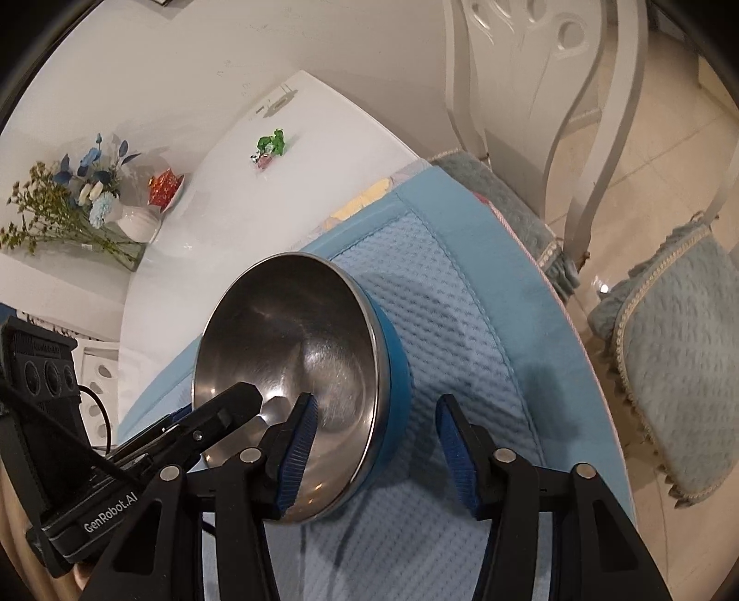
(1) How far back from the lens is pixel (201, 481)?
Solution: That's 6.5 centimetres.
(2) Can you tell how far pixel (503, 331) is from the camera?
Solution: Pixel (503, 331) sits about 12.5 centimetres away.
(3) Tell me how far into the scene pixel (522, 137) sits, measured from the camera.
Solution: 33.1 centimetres from the camera.
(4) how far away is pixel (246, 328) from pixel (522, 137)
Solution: It comes to 46.8 centimetres.
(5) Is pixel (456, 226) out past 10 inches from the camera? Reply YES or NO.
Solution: NO
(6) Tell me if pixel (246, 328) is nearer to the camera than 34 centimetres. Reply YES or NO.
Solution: YES
